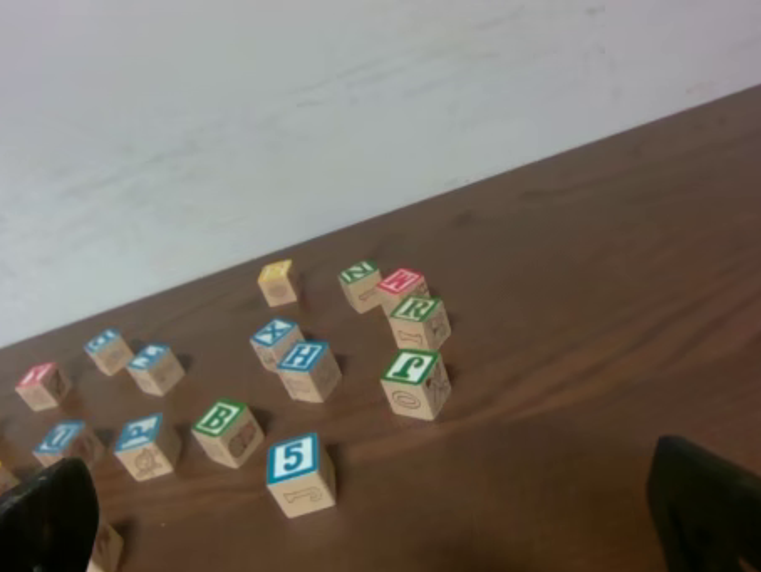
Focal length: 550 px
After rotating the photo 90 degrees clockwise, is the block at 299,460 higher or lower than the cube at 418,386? Higher
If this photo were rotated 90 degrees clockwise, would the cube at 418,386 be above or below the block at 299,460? Below
